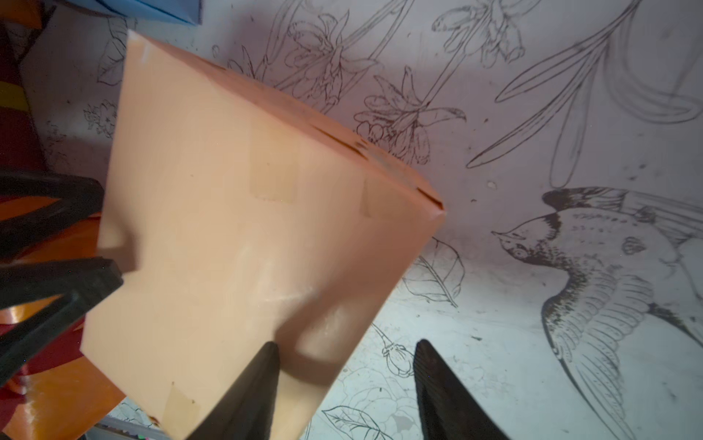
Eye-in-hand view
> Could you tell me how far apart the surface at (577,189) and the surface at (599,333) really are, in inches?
2.6 inches
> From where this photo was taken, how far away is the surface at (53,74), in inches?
7.9 inches
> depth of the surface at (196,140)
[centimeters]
8.9 centimeters
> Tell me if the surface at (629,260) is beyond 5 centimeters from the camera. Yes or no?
yes
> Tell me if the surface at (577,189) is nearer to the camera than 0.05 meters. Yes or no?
no
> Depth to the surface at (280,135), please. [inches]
3.1 inches
